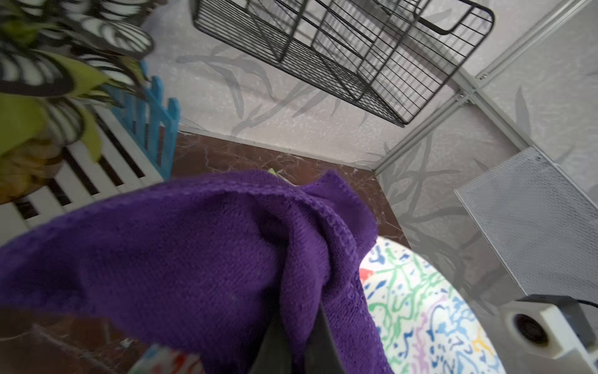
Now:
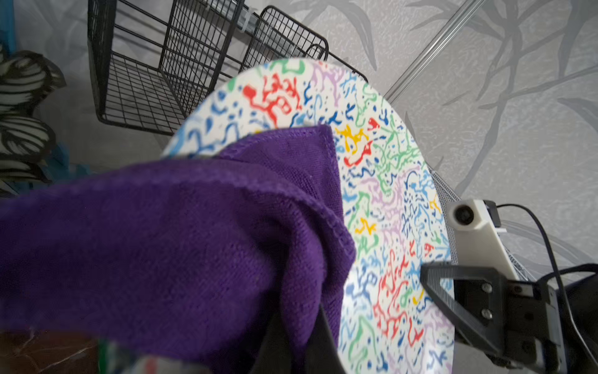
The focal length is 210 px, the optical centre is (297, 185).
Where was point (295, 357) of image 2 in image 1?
on the gripper
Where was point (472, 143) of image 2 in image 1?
out of view
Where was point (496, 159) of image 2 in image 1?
out of view
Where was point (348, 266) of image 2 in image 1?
moved
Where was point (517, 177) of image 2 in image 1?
out of view
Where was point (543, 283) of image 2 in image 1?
out of view
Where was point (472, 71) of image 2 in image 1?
out of view
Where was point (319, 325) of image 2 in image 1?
on the gripper
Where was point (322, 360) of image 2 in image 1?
on the gripper
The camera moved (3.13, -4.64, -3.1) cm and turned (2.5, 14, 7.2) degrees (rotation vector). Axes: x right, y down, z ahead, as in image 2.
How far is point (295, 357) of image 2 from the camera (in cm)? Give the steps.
Match in image 1: it moves with the camera, so can't triangulate
Estimated depth ≈ 6.4 cm
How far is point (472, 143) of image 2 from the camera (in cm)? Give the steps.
Match in image 1: out of view, so can't triangulate
Estimated depth ≈ 61.1 cm
